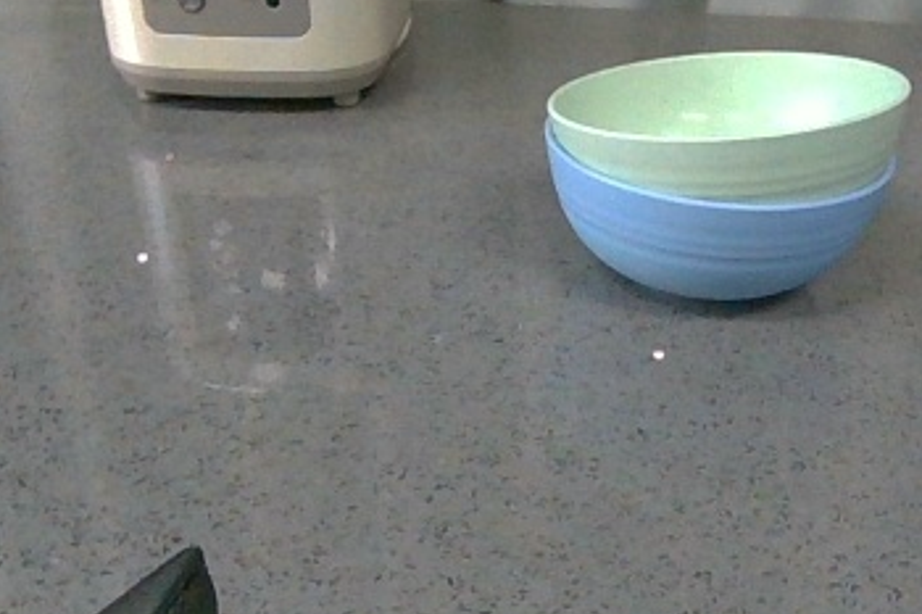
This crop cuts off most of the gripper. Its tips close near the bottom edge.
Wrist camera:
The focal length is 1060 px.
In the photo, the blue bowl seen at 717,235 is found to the right of the gripper.
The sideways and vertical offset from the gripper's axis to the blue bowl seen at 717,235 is 0.051 m right and 0.071 m down.
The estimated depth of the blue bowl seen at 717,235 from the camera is 0.360 m.
